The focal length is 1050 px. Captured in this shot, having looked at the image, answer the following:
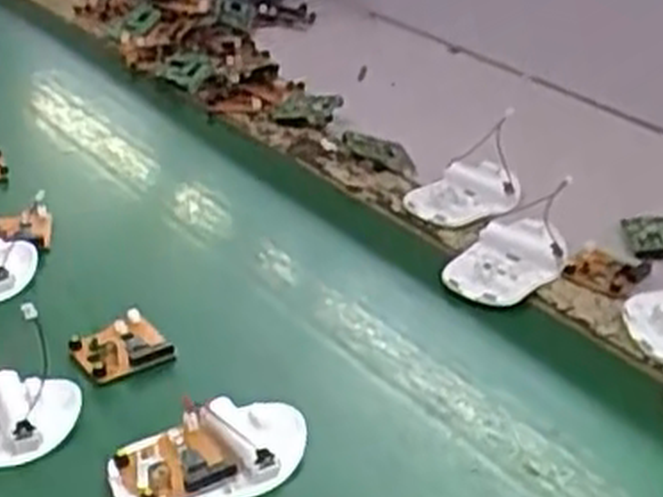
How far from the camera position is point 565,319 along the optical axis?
64.6 cm

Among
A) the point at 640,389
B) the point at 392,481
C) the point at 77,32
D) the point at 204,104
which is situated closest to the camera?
the point at 392,481

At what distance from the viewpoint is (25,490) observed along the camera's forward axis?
0.503 metres

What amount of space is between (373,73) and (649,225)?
359 mm

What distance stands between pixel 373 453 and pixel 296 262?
0.829 feet

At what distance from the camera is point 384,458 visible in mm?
525

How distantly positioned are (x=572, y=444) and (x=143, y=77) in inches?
22.90

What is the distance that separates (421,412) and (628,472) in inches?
4.19

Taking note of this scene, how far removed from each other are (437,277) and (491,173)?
0.447 feet

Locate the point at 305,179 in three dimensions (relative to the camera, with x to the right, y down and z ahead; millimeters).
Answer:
(-20, -55, 829)

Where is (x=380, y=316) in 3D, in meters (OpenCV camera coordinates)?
(0.030, 0.042, 0.649)

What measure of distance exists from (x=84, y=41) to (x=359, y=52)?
0.277 metres

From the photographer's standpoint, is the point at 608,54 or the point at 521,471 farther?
the point at 608,54

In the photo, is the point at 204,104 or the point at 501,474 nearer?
the point at 501,474

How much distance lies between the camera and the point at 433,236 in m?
0.728

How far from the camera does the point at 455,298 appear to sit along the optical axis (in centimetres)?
65.6

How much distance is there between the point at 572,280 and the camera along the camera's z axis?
67.3cm

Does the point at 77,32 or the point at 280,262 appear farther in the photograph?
the point at 77,32

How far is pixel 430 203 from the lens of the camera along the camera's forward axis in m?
0.747

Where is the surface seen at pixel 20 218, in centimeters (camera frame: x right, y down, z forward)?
(-21.3, -2.1, 71.1)

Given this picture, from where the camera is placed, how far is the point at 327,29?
3.725 feet

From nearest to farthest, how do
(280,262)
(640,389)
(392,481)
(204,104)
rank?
(392,481), (640,389), (280,262), (204,104)

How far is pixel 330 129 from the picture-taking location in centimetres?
86.4
